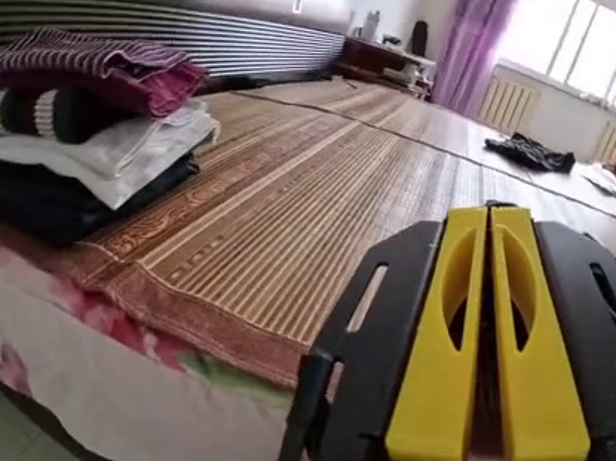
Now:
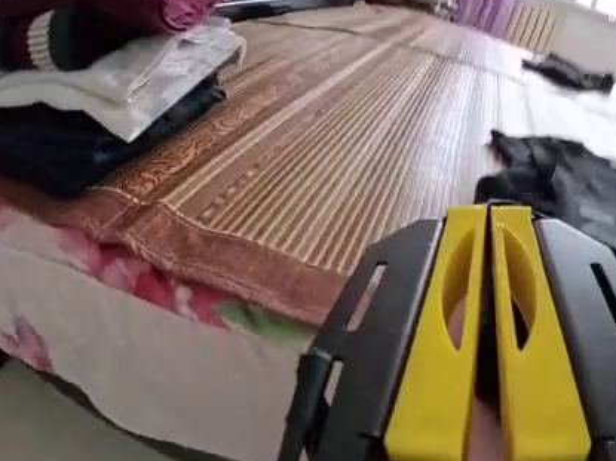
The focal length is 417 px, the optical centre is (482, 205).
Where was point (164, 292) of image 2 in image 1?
[134, 337]
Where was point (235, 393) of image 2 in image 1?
[189, 431]
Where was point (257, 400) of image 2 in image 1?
[207, 438]
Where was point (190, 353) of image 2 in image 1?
[154, 393]
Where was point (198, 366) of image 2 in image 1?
[159, 405]
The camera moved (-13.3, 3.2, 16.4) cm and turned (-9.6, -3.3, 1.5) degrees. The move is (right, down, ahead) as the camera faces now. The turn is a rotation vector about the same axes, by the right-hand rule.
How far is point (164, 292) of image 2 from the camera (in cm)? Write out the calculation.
Same point in image 1: (134, 337)
Lens distortion: too large to triangulate
Depth ≈ 73.2 cm
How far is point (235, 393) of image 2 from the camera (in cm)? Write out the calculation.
Same point in image 1: (189, 431)
Lens distortion: too large to triangulate
Depth ≈ 72.0 cm
